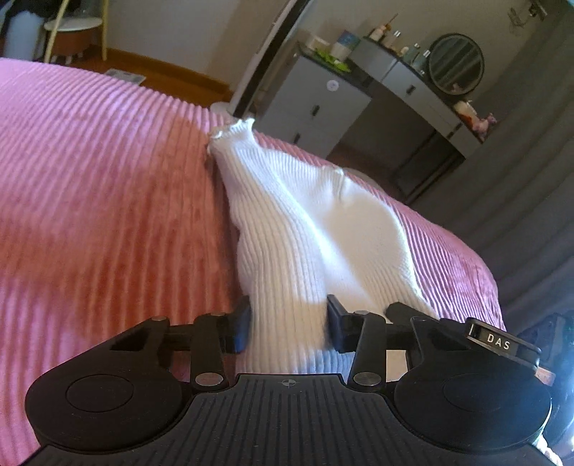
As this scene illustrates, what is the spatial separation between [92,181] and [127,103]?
13.8cm

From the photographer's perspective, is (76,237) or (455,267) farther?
(455,267)

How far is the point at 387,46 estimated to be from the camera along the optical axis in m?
1.10

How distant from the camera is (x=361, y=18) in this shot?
1.06 m

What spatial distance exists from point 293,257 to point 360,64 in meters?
1.32

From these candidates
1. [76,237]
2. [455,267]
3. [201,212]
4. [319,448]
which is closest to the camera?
[319,448]

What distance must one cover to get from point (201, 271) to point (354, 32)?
1.55 m

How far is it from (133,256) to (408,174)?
194.9 centimetres

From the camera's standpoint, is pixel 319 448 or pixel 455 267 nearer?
pixel 319 448

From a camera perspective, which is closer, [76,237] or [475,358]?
[475,358]

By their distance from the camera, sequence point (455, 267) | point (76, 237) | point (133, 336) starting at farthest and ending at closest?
point (455, 267), point (76, 237), point (133, 336)

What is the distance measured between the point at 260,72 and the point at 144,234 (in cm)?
127.5

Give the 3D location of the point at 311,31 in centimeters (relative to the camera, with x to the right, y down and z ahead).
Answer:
(13.4, -111.9, 113.4)

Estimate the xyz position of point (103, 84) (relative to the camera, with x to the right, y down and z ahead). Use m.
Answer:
(-0.244, -0.204, 0.252)

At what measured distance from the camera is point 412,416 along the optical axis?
45 mm

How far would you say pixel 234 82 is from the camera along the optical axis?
1455 mm

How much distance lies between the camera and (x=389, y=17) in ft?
3.37

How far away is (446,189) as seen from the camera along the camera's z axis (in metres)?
1.42

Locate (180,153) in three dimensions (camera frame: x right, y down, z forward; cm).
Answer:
(-11.0, -8.7, 25.4)

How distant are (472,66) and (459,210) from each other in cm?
96.8

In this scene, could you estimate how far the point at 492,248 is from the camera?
1053 mm

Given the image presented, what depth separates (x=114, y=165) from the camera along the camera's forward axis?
20.2cm

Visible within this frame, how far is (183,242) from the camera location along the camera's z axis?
199mm
